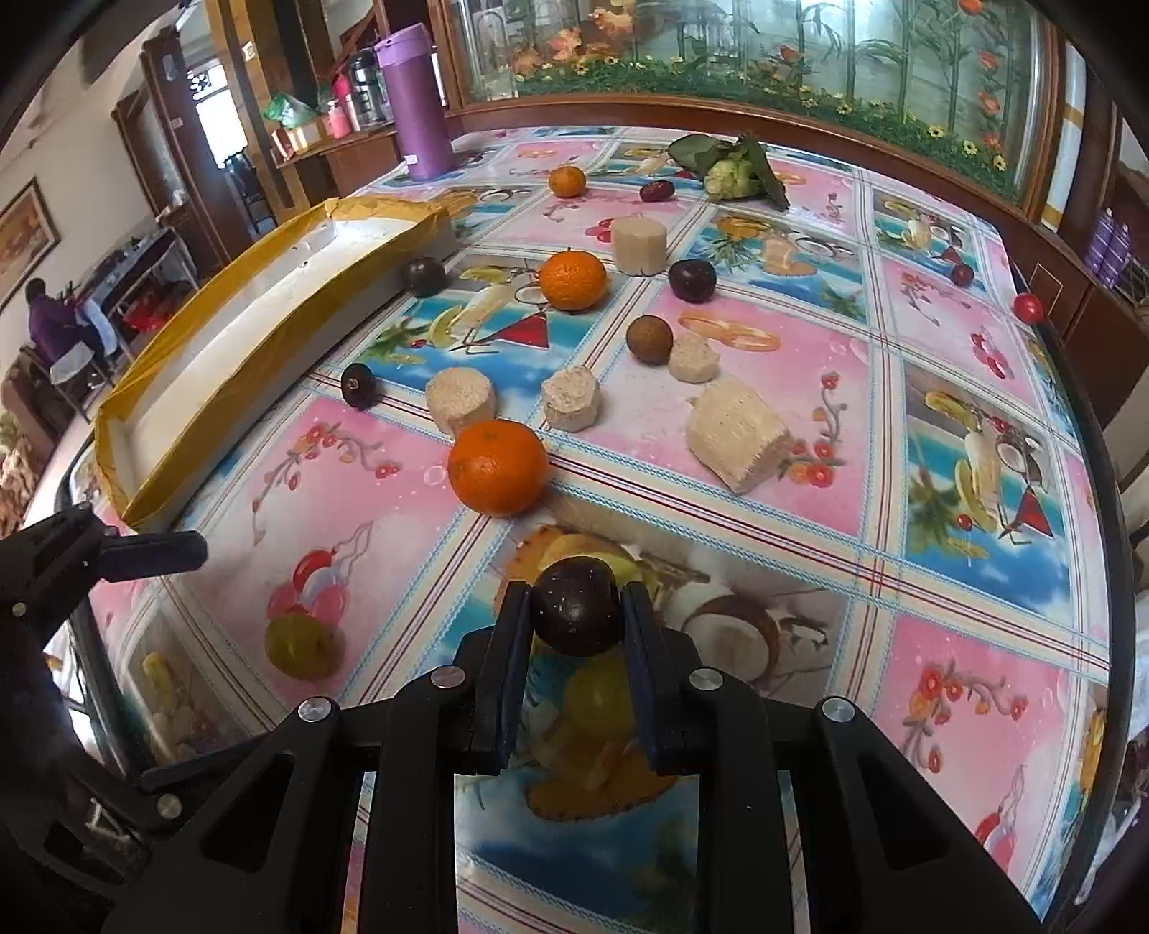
- nearer item, the orange near (496, 462) vs the purple bottle near (429, 121): The orange.
- estimated width of the orange near (496, 462): 3.5 centimeters.
- the dark round fruit near (576, 614) distance from lens: 10.8 centimeters.
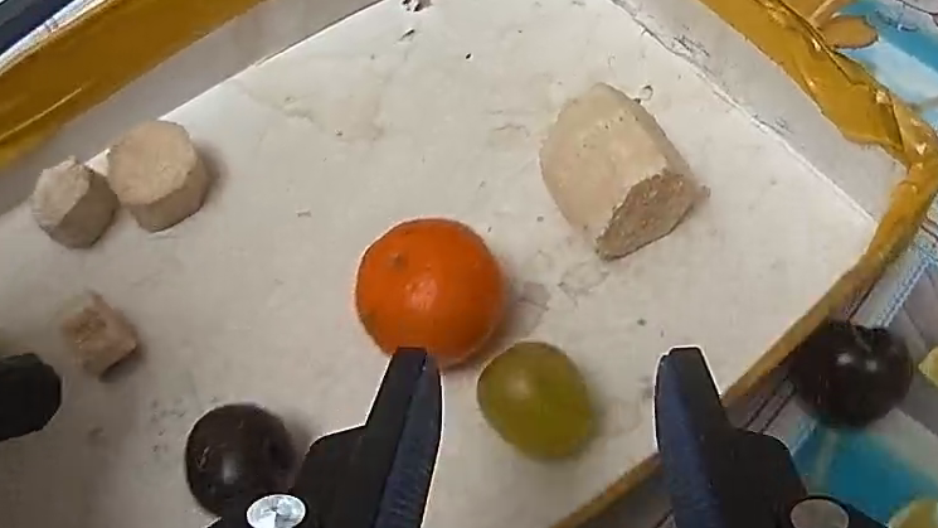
- estimated width of the beige chunk near (612, 172): 3.2 centimeters.
- the orange near (431, 285) distance from lens: 16.5 centimeters.
